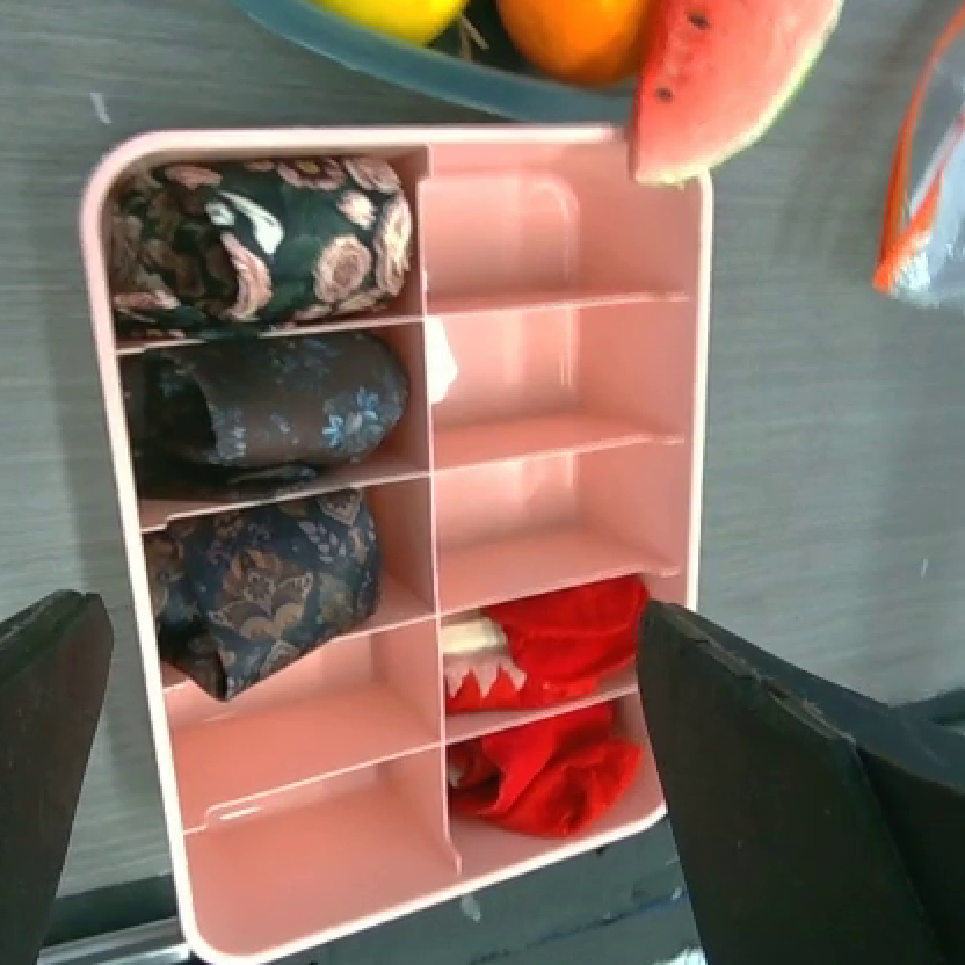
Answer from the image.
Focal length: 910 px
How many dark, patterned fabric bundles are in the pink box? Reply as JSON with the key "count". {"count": 3}
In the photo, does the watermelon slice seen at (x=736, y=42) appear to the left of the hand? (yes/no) No
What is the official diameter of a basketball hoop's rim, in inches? A basketball hoop's rim is 18 inches in diameter.
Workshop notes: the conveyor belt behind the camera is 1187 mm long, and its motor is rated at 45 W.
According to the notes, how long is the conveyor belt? The conveyor belt is 1187 mm long.
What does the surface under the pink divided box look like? It is a grey surface with a wood-grain look.
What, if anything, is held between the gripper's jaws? The gripper's jaws are open and not holding anything.
